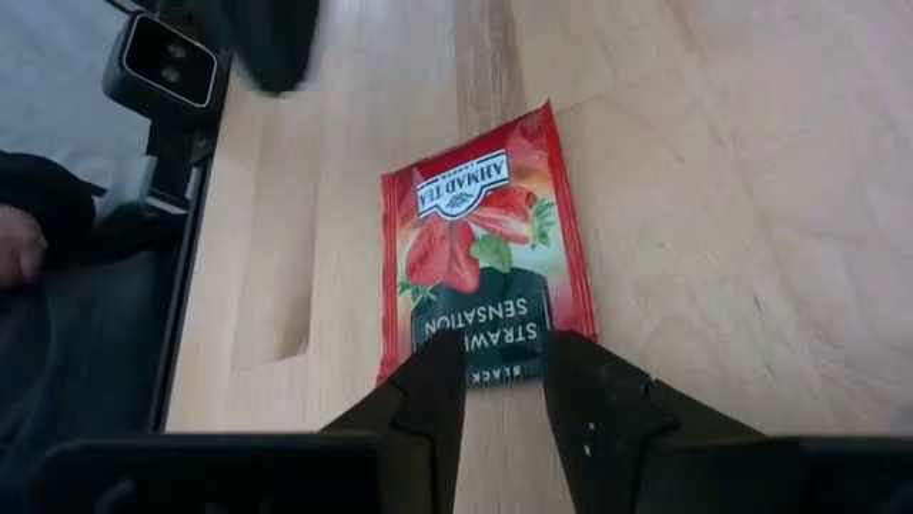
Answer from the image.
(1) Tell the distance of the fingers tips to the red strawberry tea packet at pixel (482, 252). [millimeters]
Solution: 28mm
